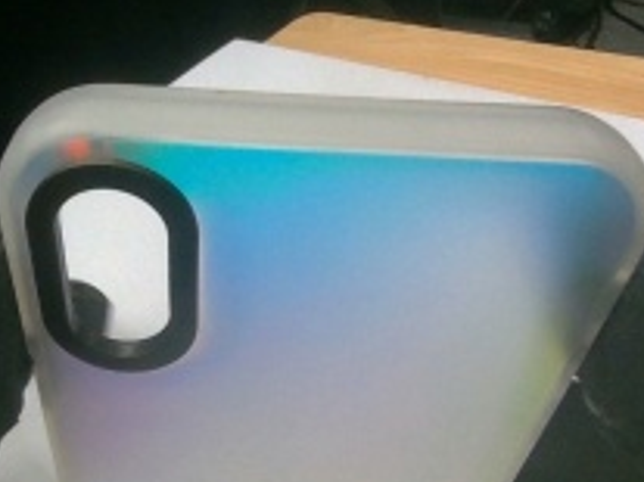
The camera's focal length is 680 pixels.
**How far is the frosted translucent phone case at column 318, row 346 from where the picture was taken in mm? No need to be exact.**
Approximately 79 millimeters

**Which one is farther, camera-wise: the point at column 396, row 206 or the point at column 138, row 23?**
The point at column 138, row 23

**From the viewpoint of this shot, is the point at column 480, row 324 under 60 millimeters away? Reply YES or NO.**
NO

